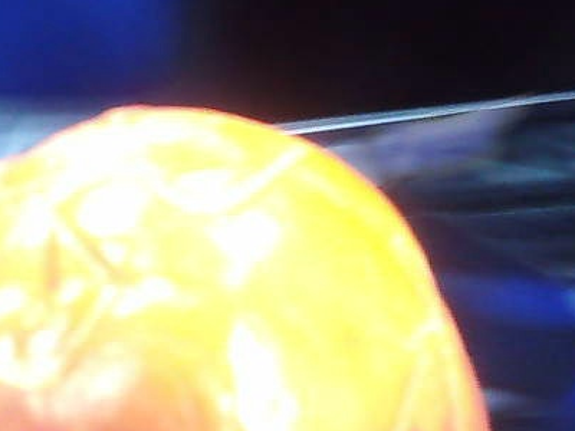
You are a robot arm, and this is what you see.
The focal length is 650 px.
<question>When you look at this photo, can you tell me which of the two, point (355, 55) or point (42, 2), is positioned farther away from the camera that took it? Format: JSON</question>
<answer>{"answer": "point (42, 2)"}</answer>
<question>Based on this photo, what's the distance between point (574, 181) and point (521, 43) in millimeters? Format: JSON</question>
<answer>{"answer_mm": 173}</answer>
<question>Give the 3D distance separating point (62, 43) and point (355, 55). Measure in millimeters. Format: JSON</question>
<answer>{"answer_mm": 291}</answer>
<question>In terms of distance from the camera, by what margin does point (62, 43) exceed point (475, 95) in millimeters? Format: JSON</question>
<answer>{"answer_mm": 125}</answer>
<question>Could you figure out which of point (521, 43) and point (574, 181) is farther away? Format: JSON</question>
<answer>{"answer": "point (574, 181)"}</answer>
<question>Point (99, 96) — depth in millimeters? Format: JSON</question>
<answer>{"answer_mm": 568}</answer>
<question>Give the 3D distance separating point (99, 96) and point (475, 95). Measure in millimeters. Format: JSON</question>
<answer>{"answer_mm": 329}</answer>
